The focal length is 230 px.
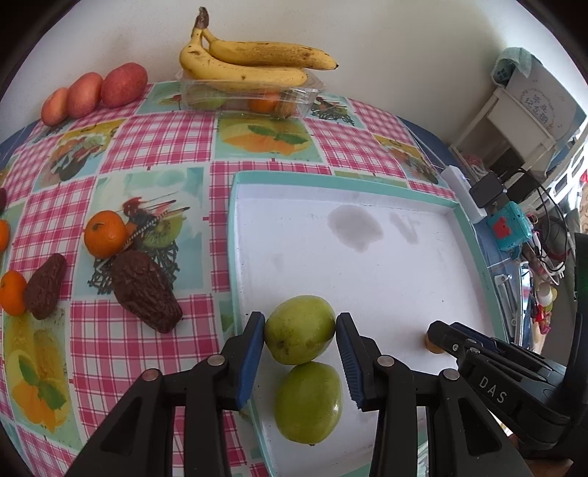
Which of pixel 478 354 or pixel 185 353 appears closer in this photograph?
pixel 478 354

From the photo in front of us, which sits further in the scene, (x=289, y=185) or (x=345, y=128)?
(x=345, y=128)

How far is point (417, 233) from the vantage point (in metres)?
0.23

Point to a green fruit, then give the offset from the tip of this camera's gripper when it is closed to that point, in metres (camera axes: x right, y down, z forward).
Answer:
(300, 330), offset (0.001, 0.001, -0.023)

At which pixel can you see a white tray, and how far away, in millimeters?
(367, 278), 183 millimeters

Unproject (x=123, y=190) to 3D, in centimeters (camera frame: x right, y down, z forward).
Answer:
(-15.5, -6.1, 15.0)

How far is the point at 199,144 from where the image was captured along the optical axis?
0.19 meters

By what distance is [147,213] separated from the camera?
0.498 feet

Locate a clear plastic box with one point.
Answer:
(257,97)

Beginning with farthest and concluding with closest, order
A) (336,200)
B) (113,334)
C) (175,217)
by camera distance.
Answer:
1. (336,200)
2. (175,217)
3. (113,334)

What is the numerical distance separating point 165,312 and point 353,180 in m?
0.18

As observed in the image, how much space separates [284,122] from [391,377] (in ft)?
0.95

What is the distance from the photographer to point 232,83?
181 mm

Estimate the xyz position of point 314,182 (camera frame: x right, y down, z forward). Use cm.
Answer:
(1.5, -6.5, 18.5)

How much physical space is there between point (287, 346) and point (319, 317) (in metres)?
0.02

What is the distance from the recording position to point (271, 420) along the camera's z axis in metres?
0.12

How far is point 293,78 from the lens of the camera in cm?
21.7

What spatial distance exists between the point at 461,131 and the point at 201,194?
27.52 inches

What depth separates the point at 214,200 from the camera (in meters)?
0.17

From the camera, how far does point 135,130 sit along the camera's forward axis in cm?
17.9
